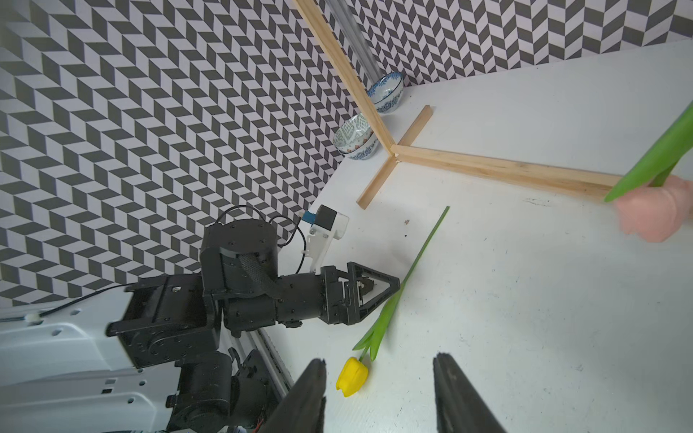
The remaining forward travel before the fingers are even with the yellow tulip is 137 millimetres.
Relative to my fingers, the yellow tulip is on my left.
In the wrist camera image, the vertical offset of the yellow tulip from the gripper's pointing line is 218 millimetres down.
